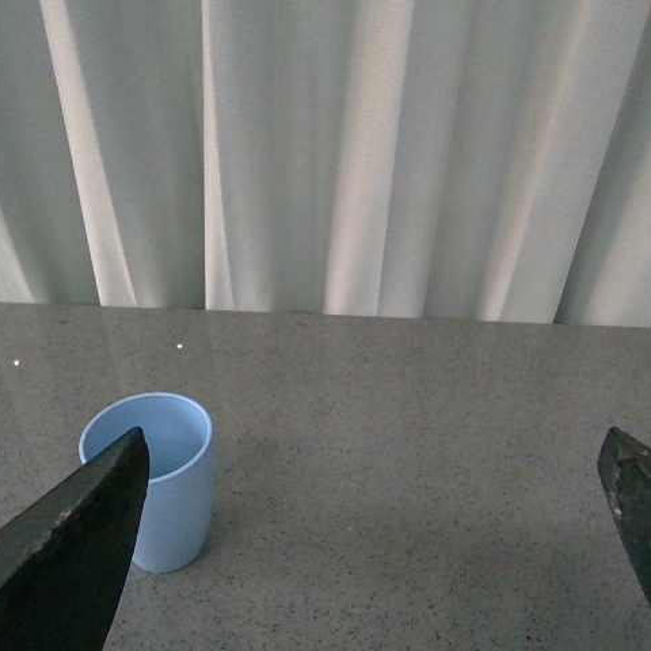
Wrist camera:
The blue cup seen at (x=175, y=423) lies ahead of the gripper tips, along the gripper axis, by 8.5 inches.
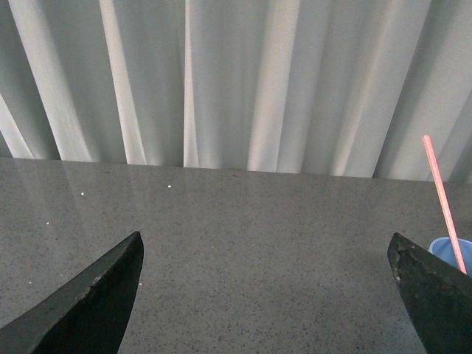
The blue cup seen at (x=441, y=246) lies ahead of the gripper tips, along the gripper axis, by 7.4 inches.
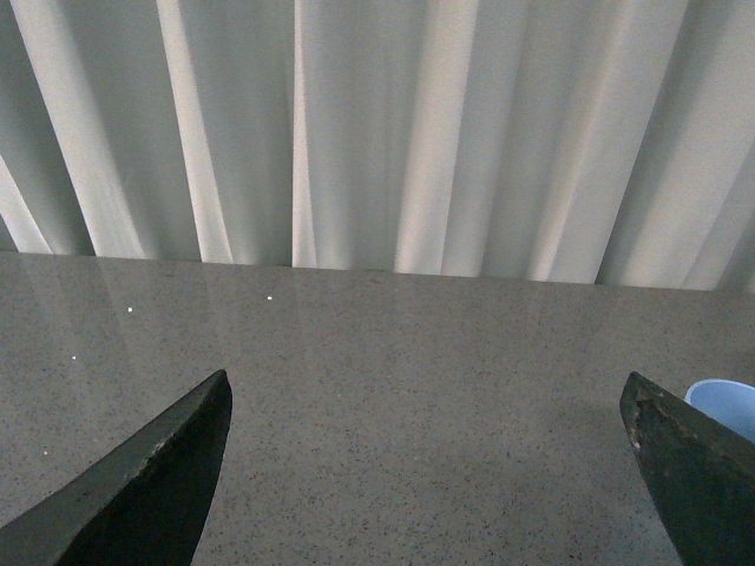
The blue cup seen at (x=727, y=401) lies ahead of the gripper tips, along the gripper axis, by 7.4 inches.
